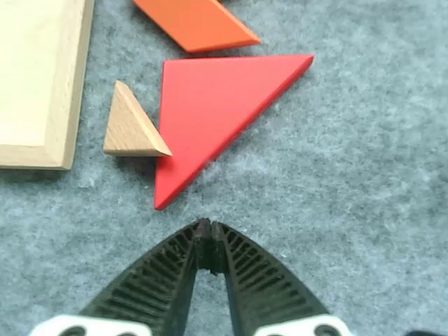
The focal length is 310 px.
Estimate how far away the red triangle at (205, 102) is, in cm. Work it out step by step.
True size ≈ 4.7 cm
Endpoints: (165, 61), (237, 135)
Apparent size = √((237 − 165)² + (135 − 61)²) = 103 px
Depth = focal length × true size / apparent size = 310 × 4.7 / 103 = 14.1 cm
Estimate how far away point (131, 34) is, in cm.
15.3
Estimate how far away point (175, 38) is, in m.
0.145
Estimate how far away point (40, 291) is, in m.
0.134
